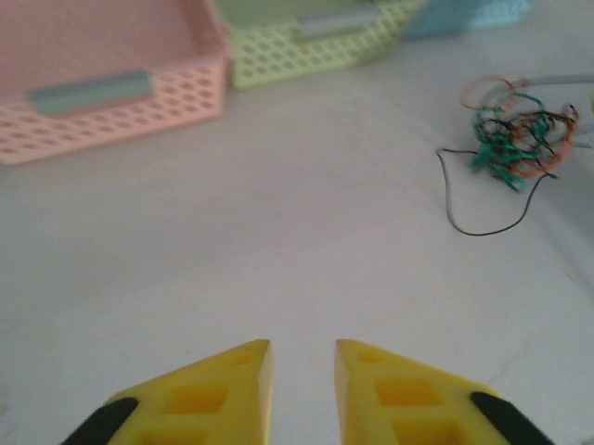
The spot at pixel (85, 202) lies at roughly 30.4 cm from the camera.
The z-distance from the camera to the spot at pixel (122, 129) is 31.3 cm.
Relative to the camera, the spot at pixel (235, 135) sits at a depth of 35.1 cm.
Of the spot at pixel (396, 120) and the spot at pixel (3, 308), the one in front from the camera's view is the spot at pixel (3, 308).
The picture puts the spot at pixel (339, 209) at a depth of 33.7 cm.
The spot at pixel (122, 203) has a depth from the camera of 30.9 cm.
